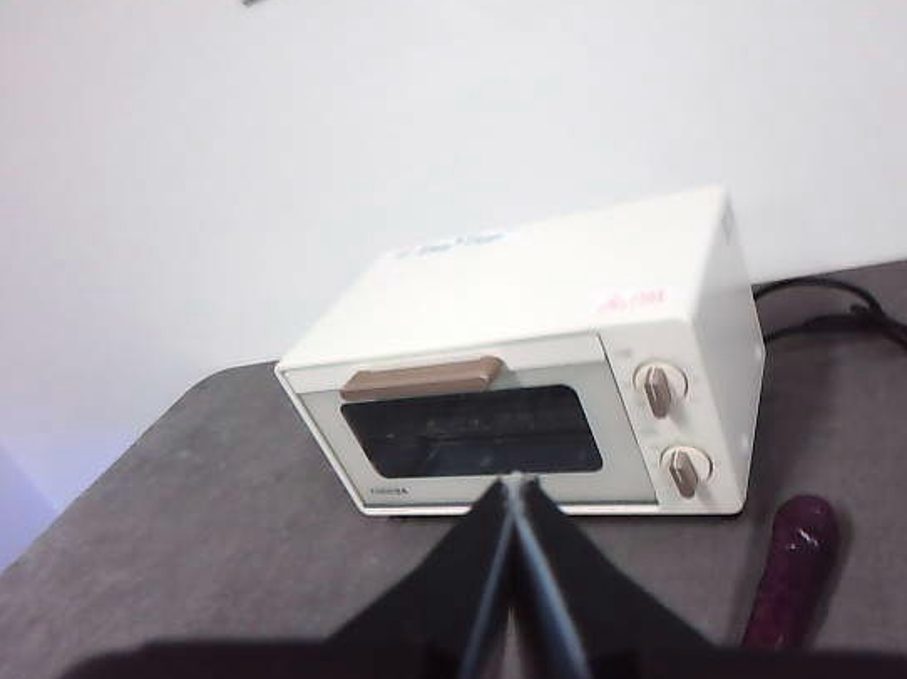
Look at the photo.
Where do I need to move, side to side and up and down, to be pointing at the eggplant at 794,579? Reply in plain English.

Getting the TCP in line with the eggplant at 794,579 takes 179 millimetres to the right and 246 millimetres down.

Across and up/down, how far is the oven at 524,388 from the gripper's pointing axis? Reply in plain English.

The sideways and vertical offset from the gripper's axis to the oven at 524,388 is 4 millimetres to the right and 159 millimetres down.

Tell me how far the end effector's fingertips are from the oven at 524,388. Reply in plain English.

The oven at 524,388 sits 432 millimetres from the gripper's fingertips.

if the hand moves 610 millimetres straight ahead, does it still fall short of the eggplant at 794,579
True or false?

false

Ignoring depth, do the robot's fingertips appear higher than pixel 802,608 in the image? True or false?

True.

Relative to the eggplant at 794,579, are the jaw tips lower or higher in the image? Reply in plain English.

In the image, the jaw tips appear higher than the eggplant at 794,579.

